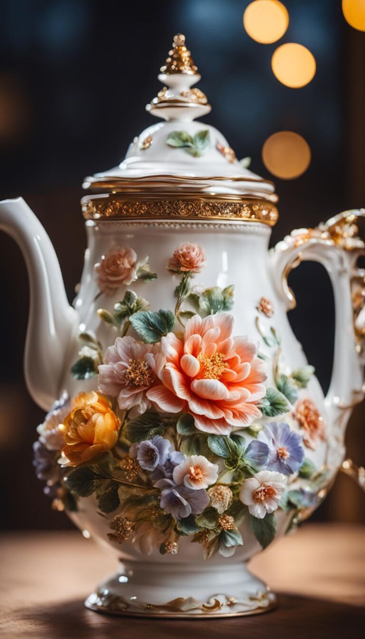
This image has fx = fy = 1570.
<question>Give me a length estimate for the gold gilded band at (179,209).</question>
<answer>The actual length of the gold gilded band at (179,209) is close to 8.4 cm.</answer>
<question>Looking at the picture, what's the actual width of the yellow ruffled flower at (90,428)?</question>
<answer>For the yellow ruffled flower at (90,428), the width is 3.2 cm.</answer>
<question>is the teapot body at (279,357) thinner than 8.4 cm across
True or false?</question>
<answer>False</answer>
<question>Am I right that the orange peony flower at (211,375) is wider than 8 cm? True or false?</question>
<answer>False</answer>
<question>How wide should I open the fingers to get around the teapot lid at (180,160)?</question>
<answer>To grasp the teapot lid at (180,160), the gripper must open about 7.0 cm.</answer>
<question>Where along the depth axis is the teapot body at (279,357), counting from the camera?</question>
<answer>In this image, the depth of the teapot body at (279,357) is roughly 68.5 cm.</answer>
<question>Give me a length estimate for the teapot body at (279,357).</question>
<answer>The overall length of the teapot body at (279,357) works out to 17.0 cm.</answer>
